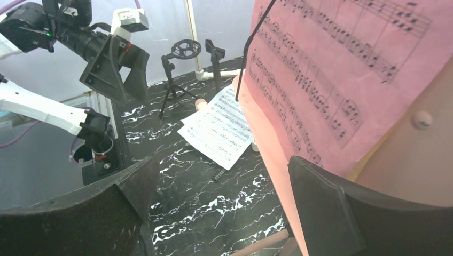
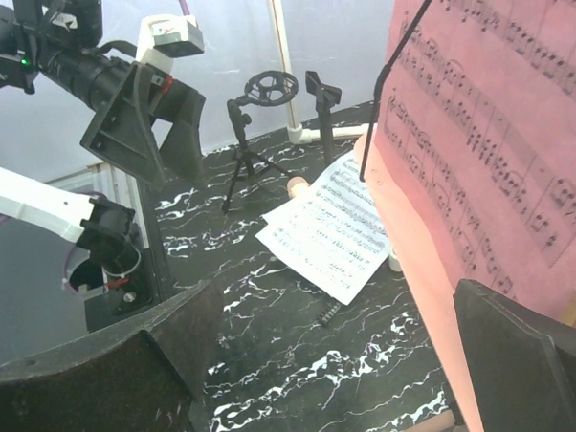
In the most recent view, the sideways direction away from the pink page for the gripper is left.
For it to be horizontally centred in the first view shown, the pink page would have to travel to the left.
